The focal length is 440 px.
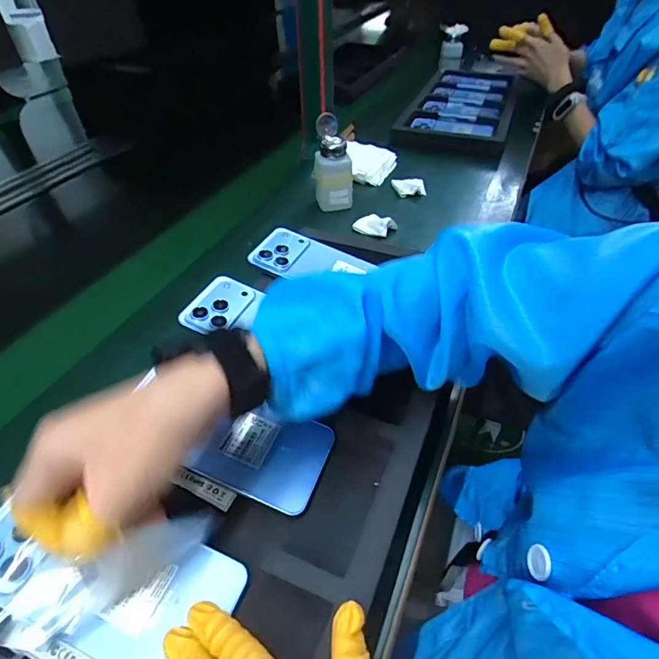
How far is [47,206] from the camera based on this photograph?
136.1 cm

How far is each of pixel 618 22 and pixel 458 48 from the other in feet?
1.275

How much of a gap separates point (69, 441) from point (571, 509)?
10.82 inches

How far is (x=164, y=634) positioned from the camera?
254 mm

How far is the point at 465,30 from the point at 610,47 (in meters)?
0.387

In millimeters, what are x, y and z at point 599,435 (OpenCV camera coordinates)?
(177, 70, 286)

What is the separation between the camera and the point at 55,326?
22.72 inches

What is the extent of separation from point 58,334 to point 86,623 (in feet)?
1.390

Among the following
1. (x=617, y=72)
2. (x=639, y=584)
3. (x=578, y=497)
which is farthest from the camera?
(x=617, y=72)

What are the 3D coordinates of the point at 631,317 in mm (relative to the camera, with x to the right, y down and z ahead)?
(164, -6, 236)

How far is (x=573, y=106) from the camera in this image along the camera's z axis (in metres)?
0.826

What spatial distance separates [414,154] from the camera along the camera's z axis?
806 millimetres

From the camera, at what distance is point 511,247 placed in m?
0.314

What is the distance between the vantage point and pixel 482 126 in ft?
2.742

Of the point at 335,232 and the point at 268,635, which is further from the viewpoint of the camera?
the point at 335,232

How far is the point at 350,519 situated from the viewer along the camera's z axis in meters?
0.311

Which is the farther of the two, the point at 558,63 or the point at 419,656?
the point at 558,63

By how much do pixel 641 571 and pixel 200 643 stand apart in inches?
8.88

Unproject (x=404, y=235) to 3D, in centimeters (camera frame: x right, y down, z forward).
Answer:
(11.1, -14.0, 64.6)

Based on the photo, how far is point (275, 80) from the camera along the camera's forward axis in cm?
137.3

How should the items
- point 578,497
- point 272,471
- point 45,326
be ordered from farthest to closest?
point 45,326, point 272,471, point 578,497

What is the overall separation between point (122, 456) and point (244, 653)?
0.118m

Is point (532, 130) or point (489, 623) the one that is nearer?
point (489, 623)
